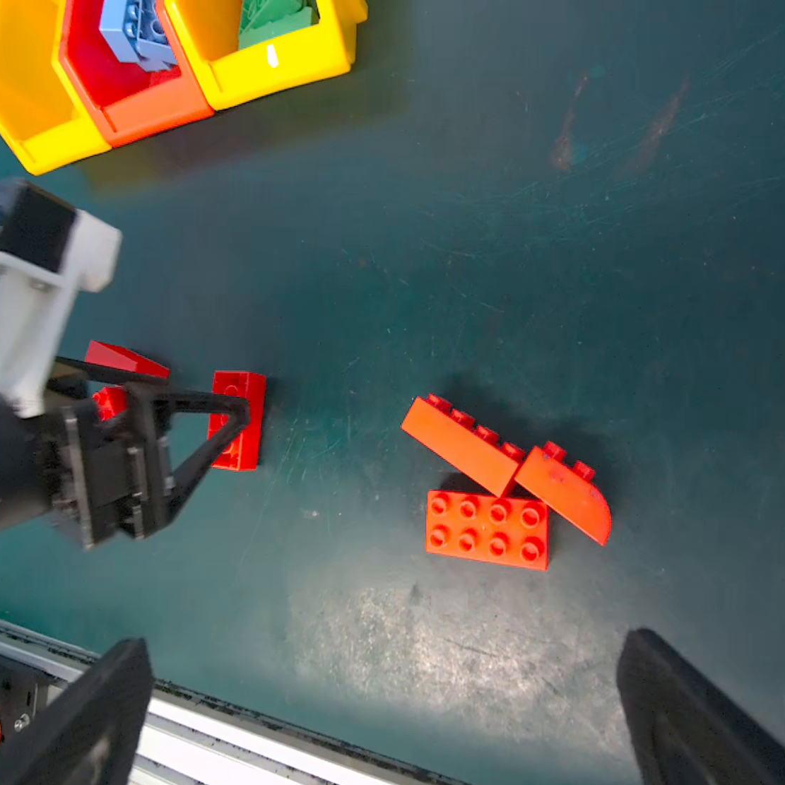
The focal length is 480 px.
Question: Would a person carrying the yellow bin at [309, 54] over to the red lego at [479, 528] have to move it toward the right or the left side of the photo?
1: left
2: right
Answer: 2: right

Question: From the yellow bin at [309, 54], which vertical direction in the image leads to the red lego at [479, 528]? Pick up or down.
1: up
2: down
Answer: 2: down

